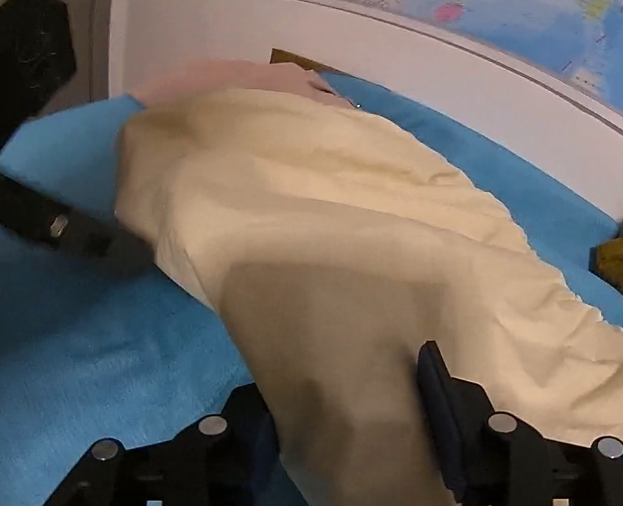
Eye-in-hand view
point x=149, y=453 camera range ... 6.8 centimetres
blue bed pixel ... x=66, y=355
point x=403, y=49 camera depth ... 45.7 centimetres
